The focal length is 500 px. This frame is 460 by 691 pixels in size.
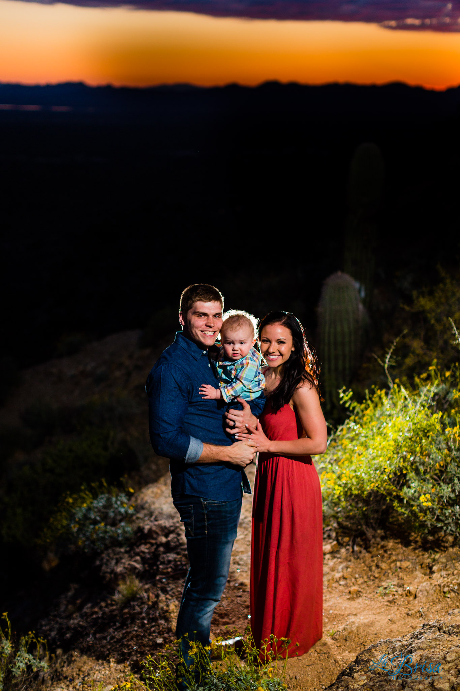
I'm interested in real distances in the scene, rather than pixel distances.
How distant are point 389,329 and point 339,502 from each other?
5.31m

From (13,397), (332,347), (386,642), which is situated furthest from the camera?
(13,397)

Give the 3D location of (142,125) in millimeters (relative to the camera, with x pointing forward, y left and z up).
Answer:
(23969, 4225, 10628)

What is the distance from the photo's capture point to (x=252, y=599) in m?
2.72

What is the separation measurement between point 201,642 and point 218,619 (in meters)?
1.04

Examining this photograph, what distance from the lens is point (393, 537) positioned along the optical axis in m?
3.75

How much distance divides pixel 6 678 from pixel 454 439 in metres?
3.62

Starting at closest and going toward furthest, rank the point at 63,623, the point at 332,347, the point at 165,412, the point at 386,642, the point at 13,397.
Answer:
the point at 165,412, the point at 386,642, the point at 63,623, the point at 332,347, the point at 13,397

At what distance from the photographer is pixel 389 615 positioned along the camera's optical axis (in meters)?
3.04

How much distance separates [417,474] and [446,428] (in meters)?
0.52

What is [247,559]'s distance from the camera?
4.14m

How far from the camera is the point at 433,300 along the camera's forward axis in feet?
26.0

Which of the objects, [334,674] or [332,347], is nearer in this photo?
[334,674]

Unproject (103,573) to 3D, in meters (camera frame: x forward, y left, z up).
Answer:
(4.63, 1.18, -2.13)

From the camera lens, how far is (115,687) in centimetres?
317

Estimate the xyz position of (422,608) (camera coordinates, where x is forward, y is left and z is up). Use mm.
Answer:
(3002, -1167, -1593)

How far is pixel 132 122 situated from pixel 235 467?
25.3m

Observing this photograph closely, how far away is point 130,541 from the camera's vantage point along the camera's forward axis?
16.0 feet

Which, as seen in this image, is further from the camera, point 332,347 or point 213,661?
point 332,347

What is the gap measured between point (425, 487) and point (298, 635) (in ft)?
4.34

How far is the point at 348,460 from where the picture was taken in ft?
12.9

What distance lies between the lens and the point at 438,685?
7.12 feet
